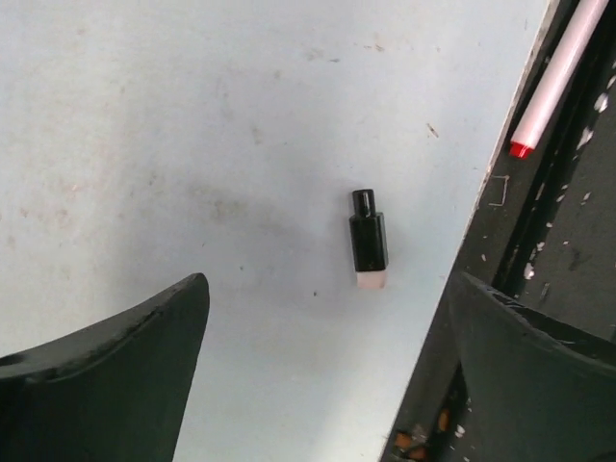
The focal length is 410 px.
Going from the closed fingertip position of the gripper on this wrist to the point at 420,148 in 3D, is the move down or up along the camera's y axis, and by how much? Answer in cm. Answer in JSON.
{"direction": "up", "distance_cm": 5.1}

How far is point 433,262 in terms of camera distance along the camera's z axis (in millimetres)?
171

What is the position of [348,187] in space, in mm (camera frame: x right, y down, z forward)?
(18, -19, 175)

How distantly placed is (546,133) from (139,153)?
0.589ft

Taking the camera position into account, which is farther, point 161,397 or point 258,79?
point 258,79

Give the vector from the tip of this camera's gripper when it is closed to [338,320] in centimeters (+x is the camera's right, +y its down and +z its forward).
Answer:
(0.6, 2.3, 4.1)

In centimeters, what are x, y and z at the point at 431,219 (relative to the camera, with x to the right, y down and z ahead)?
(5.1, -0.5, 16.8)

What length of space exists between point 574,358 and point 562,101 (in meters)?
0.121

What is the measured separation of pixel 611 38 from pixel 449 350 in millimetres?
138

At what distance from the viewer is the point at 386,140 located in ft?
0.546

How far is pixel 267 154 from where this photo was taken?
183mm

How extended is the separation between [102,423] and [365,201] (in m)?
0.117

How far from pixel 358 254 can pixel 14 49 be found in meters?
0.195

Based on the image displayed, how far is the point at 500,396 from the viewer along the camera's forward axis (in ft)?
0.326

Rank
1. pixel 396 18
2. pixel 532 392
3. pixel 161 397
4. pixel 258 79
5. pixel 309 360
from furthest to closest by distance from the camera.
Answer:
1. pixel 309 360
2. pixel 258 79
3. pixel 396 18
4. pixel 161 397
5. pixel 532 392

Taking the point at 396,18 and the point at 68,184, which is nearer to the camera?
the point at 396,18

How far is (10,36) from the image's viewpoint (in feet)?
0.688

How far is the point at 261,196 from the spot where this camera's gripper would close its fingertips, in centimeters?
5.9

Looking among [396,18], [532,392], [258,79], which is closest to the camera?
[532,392]

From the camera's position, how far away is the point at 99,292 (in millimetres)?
227

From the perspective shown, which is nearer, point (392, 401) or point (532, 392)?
point (532, 392)

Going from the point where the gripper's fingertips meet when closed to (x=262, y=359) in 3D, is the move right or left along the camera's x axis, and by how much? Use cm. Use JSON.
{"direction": "left", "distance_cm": 3.0}

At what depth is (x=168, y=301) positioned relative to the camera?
0.375ft

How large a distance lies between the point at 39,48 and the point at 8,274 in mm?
126

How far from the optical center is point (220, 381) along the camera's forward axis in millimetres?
217

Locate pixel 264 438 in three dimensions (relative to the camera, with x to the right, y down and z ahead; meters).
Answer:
(-0.022, 0.108, 0.217)

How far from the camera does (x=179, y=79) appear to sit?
0.616ft
